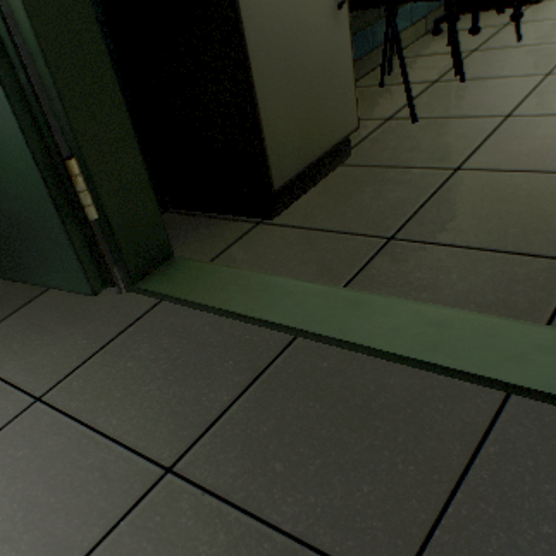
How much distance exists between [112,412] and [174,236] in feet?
3.04

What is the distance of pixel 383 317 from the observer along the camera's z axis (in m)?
1.36

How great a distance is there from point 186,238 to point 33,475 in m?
1.09

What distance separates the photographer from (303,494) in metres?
0.98

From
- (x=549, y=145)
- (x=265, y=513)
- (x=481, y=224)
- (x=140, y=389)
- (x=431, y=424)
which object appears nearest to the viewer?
(x=265, y=513)

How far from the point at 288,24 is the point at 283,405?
125 cm

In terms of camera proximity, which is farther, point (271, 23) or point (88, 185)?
point (271, 23)

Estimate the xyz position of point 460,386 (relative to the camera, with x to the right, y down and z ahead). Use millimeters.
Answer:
(368, 230, 1159)

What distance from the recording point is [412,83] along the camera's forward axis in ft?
10.1

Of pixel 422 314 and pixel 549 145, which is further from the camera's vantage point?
pixel 549 145

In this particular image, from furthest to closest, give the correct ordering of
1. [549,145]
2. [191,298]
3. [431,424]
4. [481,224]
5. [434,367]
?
[549,145]
[481,224]
[191,298]
[434,367]
[431,424]

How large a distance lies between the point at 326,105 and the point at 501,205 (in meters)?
0.71

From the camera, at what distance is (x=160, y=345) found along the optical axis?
148cm

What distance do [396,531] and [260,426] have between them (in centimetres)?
36

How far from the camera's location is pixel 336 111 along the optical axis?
2168 mm

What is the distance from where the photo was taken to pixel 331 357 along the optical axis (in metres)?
1.31

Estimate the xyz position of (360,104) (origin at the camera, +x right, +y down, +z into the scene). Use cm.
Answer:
(39, -84, 297)

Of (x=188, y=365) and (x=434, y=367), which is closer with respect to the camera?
(x=434, y=367)

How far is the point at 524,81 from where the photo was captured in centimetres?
272

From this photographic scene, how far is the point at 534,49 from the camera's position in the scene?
3.12 metres

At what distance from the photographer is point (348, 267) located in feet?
5.39

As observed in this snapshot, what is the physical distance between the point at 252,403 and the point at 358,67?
2.59 metres

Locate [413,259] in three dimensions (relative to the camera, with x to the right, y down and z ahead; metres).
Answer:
(0.37, -0.04, 1.62)
